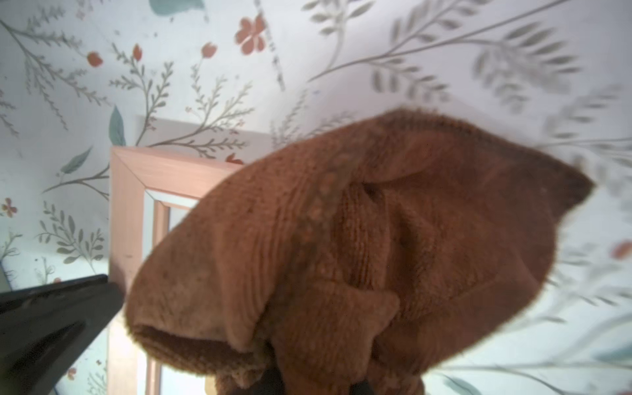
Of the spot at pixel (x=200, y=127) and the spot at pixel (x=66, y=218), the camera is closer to the spot at pixel (x=200, y=127).
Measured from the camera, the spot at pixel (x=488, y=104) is 0.097 m away.
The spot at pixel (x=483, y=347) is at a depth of 0.112 m.
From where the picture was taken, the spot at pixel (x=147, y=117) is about 0.124 m away.
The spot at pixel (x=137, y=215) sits 0.111 m from the camera.
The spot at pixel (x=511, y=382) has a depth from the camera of 0.112 m.
